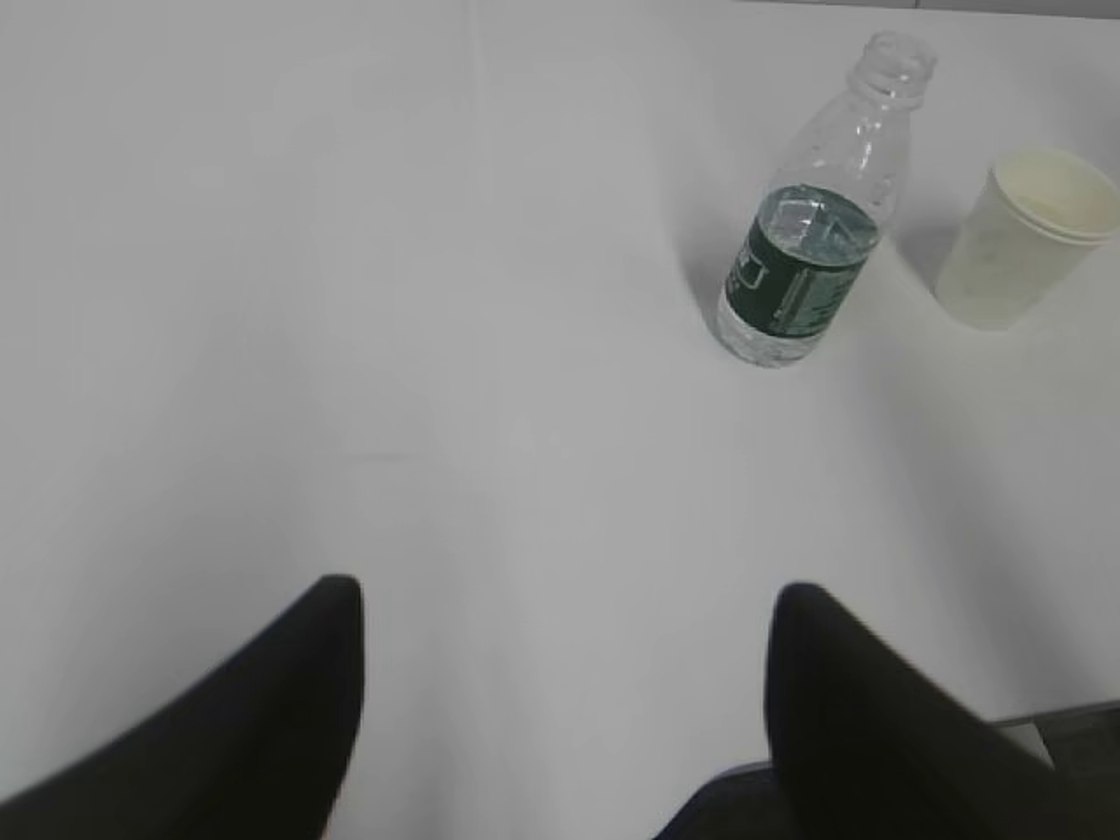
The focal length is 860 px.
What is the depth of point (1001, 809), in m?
0.070
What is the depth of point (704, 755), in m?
0.327
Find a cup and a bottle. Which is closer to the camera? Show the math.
Cup: pixel (1026, 237), depth ≈ 44.7 cm
Bottle: pixel (812, 217), depth ≈ 38.6 cm
Comparison: 38.6 < 44.7
Answer: bottle
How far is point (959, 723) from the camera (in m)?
0.084
